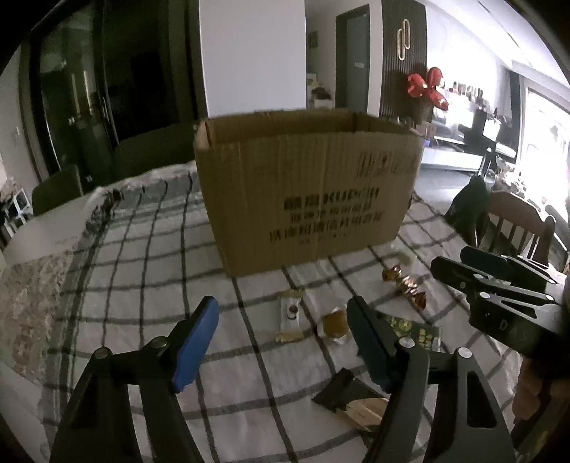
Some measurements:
* **larger camera distance point 160,322 or point 284,364:** Point 160,322.
* **further back: point 431,155 or point 365,125:** Point 431,155.
* **point 347,67–point 365,125 distance:** 325 centimetres.
* **point 347,67 camera range:** 233 centimetres.
* **depth to point 397,194:** 22 centimetres.
* **direct distance point 397,194–point 452,141:** 328 centimetres.
* **point 452,141 camera depth:** 215 centimetres.
